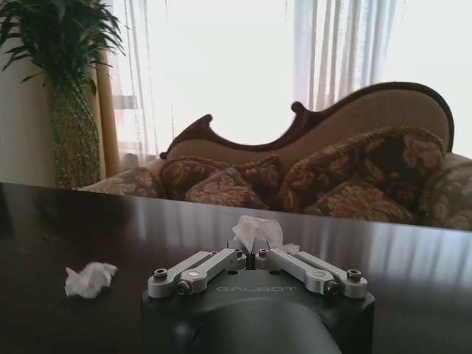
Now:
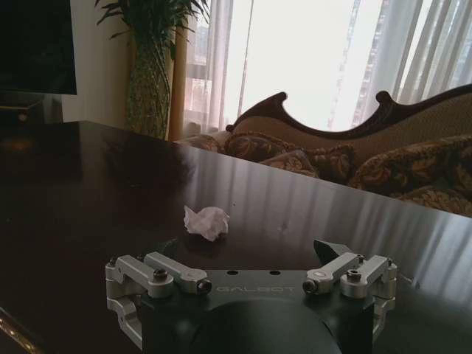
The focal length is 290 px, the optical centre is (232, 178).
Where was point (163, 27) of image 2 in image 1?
[78, 65]
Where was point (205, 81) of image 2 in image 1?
[134, 111]
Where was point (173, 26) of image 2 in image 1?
[90, 63]
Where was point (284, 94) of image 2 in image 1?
[209, 115]
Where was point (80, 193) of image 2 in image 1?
out of view
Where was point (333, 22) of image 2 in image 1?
[245, 43]
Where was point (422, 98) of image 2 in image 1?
[333, 102]
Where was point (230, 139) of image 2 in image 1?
[164, 167]
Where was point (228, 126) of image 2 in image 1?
[161, 154]
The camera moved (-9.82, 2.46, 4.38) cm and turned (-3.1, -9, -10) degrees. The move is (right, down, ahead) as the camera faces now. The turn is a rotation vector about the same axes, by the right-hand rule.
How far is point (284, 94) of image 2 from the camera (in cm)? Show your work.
Same point in image 1: (209, 115)
Lens distortion: small
Corrected for the turn = (209, 115) rotated by (3.1, 9, 10) degrees = (267, 99)
Disparity in x = 267 - 284 = -17 px
Pixels from centre = 267 - 232 = 35 px
Depth = (focal length · move right - pixels from centre · move ahead) / disparity = (290 · (-9.82) - 35 · 4.38) / (-17) = (-2847.8 - 153.3) / (-17) = -3001.1 / (-17) = 176.5 cm
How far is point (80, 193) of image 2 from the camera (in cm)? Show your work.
Same point in image 1: out of view, so can't triangulate
Depth by eye ≈ 35.9 cm
